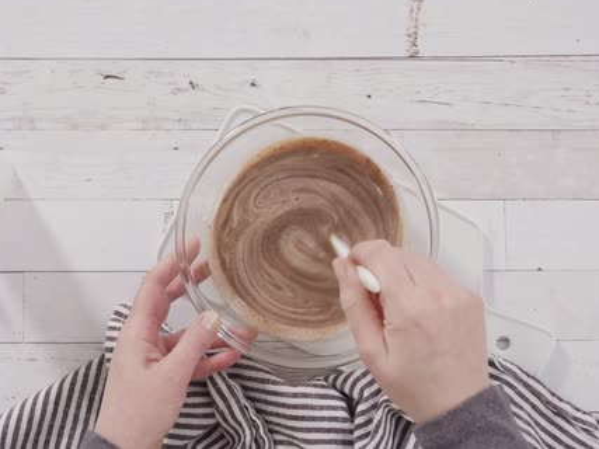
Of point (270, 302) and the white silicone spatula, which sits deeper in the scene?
point (270, 302)
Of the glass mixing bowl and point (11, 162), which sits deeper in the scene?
point (11, 162)
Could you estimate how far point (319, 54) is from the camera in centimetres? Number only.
103.0
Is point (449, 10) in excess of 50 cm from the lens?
yes
